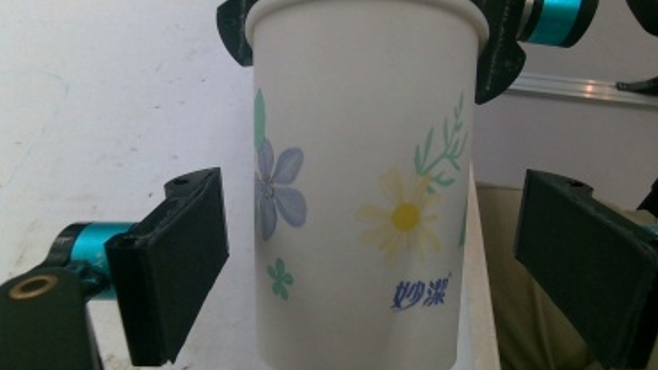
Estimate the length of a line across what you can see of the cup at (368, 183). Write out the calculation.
Actual size ≈ 4.3 cm
Opposite edges: (255, 183), (466, 183)
Size in pixels = 466 - 255 = 211 px
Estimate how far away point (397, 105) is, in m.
0.069
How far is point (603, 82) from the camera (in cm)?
121.9
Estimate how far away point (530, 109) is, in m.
1.169
